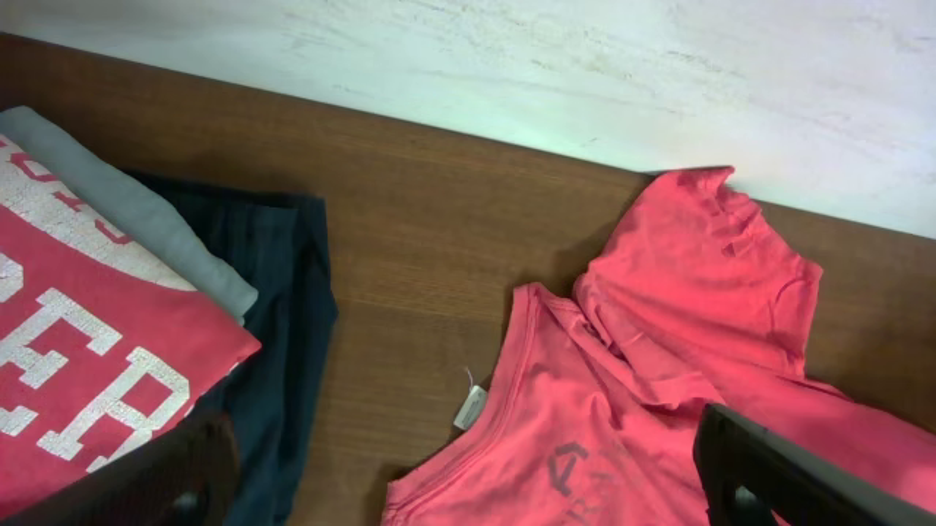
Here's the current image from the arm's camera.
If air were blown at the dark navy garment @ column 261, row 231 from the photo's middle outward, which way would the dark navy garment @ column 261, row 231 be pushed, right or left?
Left
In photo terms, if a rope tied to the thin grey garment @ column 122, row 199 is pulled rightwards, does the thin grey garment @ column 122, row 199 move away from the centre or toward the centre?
Toward the centre
